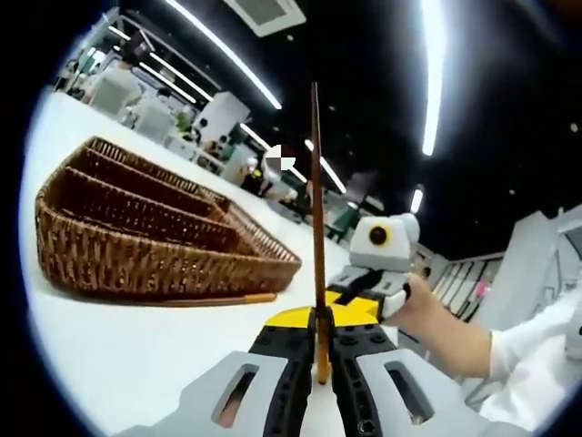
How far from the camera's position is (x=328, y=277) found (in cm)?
50.5

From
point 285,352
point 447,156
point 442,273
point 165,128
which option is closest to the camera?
point 285,352

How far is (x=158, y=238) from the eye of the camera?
0.165 metres

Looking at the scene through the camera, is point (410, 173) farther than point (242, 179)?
Yes

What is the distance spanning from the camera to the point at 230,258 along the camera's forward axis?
0.532 ft

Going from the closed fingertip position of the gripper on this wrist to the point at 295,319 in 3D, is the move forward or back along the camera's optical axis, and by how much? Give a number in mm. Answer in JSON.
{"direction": "back", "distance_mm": 35}

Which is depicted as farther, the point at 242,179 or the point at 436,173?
the point at 436,173

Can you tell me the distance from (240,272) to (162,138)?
2195mm

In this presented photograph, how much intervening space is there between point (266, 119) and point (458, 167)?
4.063 m

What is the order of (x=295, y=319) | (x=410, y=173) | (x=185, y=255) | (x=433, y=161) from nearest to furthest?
(x=295, y=319) < (x=185, y=255) < (x=433, y=161) < (x=410, y=173)

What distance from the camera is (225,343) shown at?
0.120m

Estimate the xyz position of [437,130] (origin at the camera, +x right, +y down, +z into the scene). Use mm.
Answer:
(1694, -1268, 1961)

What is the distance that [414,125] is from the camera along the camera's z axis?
2185 millimetres

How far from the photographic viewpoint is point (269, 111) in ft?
12.536

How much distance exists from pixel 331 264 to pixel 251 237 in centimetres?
41.9

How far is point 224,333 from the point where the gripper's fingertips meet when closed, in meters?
0.081

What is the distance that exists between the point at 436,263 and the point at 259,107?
6.107 metres

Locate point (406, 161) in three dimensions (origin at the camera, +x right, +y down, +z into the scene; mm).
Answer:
(1676, -1128, 3022)

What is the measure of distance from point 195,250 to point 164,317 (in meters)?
0.060

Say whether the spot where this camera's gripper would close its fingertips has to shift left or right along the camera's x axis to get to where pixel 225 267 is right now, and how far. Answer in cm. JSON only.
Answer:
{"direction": "left", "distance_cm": 7.7}

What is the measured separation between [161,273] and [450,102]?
2.589 m

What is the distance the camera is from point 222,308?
16.0 centimetres

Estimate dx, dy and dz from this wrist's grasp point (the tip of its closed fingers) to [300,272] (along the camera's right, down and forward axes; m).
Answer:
(-0.022, 0.054, 0.288)

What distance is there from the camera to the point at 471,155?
73.68 inches

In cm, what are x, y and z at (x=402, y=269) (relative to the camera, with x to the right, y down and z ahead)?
(10.3, 5.1, 19.9)

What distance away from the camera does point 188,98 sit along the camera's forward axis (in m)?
3.021

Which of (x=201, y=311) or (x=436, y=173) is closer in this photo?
(x=201, y=311)
